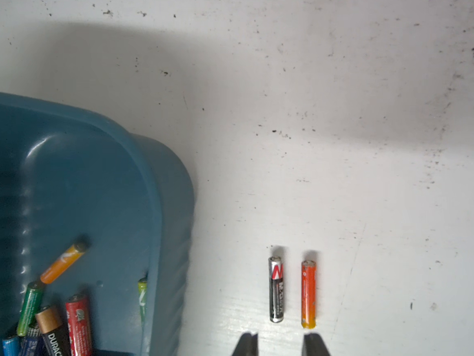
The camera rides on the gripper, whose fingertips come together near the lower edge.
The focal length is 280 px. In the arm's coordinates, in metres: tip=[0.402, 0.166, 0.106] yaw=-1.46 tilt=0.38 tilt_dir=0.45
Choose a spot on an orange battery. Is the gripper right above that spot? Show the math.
Orange battery: at (74, 252)
Going straight down, the gripper lands at: (292, 255)
Offset right in the image ≈ -0.164 m
Offset up in the image ≈ -0.004 m
Image right, in the arm's axes = (cos(yaw), sin(yaw)) = (cos(-1.46), sin(-1.46)) = (0.111, -0.994)
Image up, in the arm's axes = (-sin(yaw), cos(yaw)) = (0.994, 0.111)
Move = offset right × image right + offset up × image up = -0.164 × (0.111, -0.994) + (-0.004) × (0.994, 0.111) = (-0.022, 0.163) m
New position = tip + move = (0.402, 0.166) + (-0.022, 0.163) = (0.380, 0.329) m
Length of the move = √((-0.022)² + 0.163²) = 0.164 m
Lined up (within 0.02 m)? 0.164 ≥ 0.02, so no
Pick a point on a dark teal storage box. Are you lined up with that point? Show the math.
Dark teal storage box: at (17, 174)
Going straight down, the gripper lands at: (292, 255)
Offset right in the image ≈ -0.211 m
Offset up in the image ≈ 0.051 m
Image right, in the arm's axes = (cos(yaw), sin(yaw)) = (cos(-1.46), sin(-1.46)) = (0.111, -0.994)
Image up, in the arm's axes = (-sin(yaw), cos(yaw)) = (0.994, 0.111)
Move = offset right × image right + offset up × image up = -0.211 × (0.111, -0.994) + 0.051 × (0.994, 0.111) = (0.027, 0.215) m
New position = tip + move = (0.402, 0.166) + (0.027, 0.215) = (0.429, 0.381) m
Length of the move = √(0.027² + 0.215²) = 0.217 m
Lined up (within 0.02 m)? 0.217 ≥ 0.02, so no
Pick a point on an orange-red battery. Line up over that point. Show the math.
Orange-red battery: at (77, 306)
Going straight down, the gripper lands at: (292, 255)
Offset right in the image ≈ -0.164 m
Offset up in the image ≈ -0.043 m
Image right, in the arm's axes = (cos(yaw), sin(yaw)) = (cos(-1.46), sin(-1.46)) = (0.111, -0.994)
Image up, in the arm's axes = (-sin(yaw), cos(yaw)) = (0.994, 0.111)
Move = offset right × image right + offset up × image up = -0.164 × (0.111, -0.994) + (-0.043) × (0.994, 0.111) = (-0.061, 0.158) m
New position = tip + move = (0.402, 0.166) + (-0.061, 0.158) = (0.341, 0.324) m
Length of the move = √((-0.061)² + 0.158²) = 0.169 m
Already lined up (within 0.02 m)? 0.169 ≥ 0.02, so no
